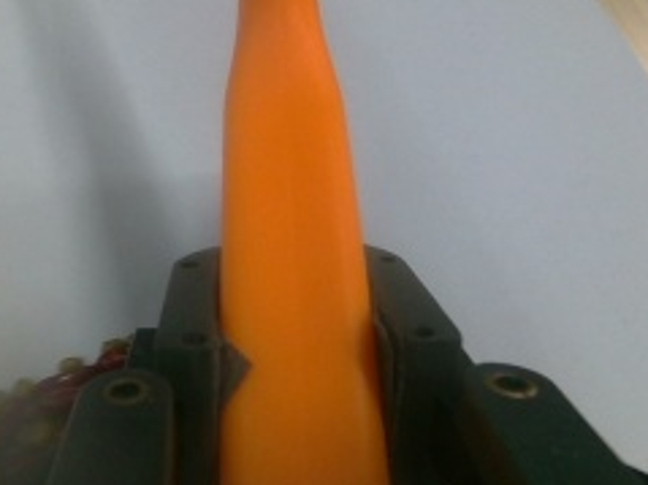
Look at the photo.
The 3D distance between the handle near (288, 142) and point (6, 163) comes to 96 millimeters.
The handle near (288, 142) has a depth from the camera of 84 millimeters.
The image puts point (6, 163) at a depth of 142 millimeters.
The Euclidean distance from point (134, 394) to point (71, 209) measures 90 millimeters.
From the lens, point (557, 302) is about 201 millimeters away.
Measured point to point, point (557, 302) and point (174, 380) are 157 millimeters apart.
